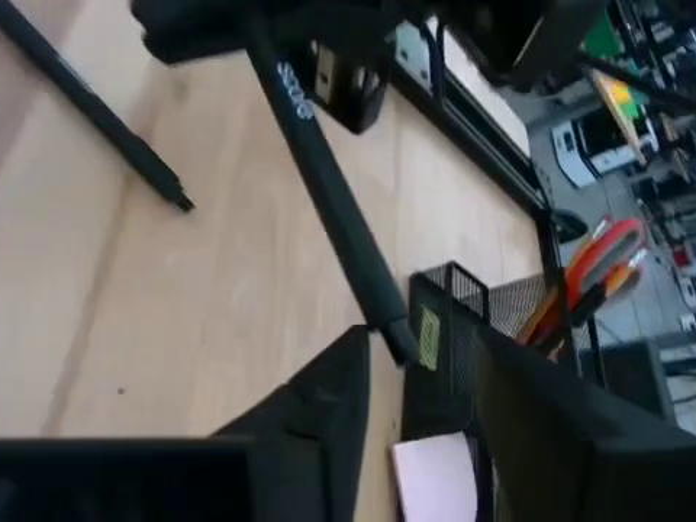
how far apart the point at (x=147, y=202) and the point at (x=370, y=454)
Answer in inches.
around 7.4in
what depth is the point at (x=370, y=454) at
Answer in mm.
around 282mm
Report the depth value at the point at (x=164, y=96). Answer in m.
around 0.248m
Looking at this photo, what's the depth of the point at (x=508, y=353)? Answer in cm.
around 8.6cm
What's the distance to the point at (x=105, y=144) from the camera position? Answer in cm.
around 21.7cm
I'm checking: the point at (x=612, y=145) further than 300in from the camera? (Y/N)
N
